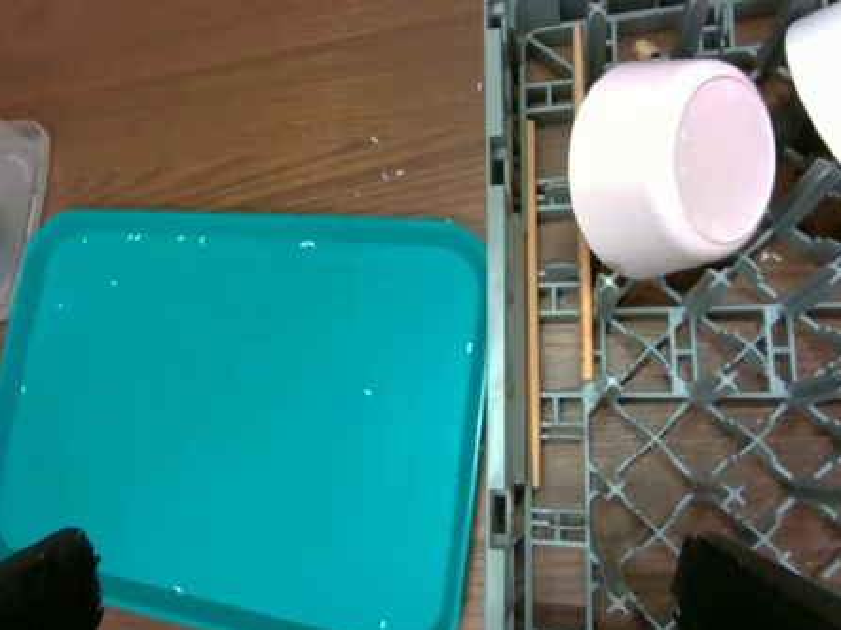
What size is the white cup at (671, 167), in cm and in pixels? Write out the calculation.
Real size ≈ 10.3 cm
Edge pixels: (660, 61), (683, 269)
Apparent size = √((683 - 660)² + (269 - 61)²) = 209 px
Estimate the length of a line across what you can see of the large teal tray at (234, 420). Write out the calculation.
Real size ≈ 30.4 cm
Edge pixels: (206, 628), (260, 216)
Apparent size = √((260 - 206)² + (628 - 216)²) = 416 px
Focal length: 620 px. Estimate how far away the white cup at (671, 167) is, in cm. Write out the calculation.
Depth = focal length · real size / apparent size = 620 · 10.3 / 209 = 30.6 cm
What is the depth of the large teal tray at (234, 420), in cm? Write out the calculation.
Depth = focal length · real size / apparent size = 620 · 30.4 / 416 = 45.3 cm
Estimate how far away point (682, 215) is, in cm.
29.1
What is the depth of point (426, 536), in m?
0.407
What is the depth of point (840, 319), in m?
0.351
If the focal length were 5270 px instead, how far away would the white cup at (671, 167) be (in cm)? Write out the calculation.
Depth = focal length · real size / apparent size = 5270 · 10.3 / 209 = 259.7 cm
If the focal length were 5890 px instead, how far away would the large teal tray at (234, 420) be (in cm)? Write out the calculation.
Depth = focal length · real size / apparent size = 5890 · 30.4 / 416 = 430.4 cm
